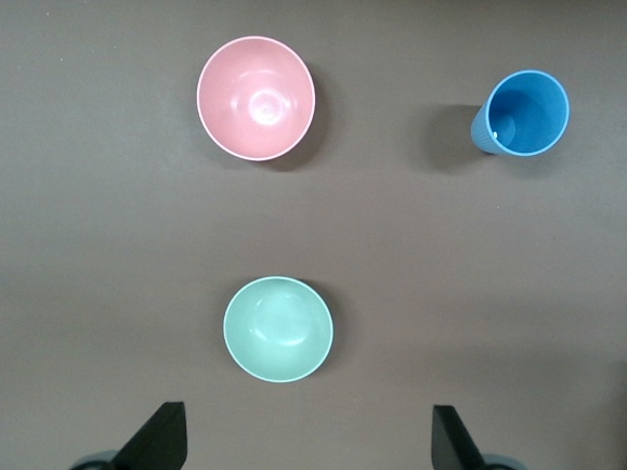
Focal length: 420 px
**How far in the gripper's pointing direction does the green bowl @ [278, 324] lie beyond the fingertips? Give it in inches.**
Estimated 15.5 in.

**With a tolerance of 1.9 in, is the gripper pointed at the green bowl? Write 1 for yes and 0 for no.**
0

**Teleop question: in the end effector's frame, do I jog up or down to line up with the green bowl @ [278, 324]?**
Move the gripper down.

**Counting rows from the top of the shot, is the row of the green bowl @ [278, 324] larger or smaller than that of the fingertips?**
The row number is smaller for the green bowl @ [278, 324].

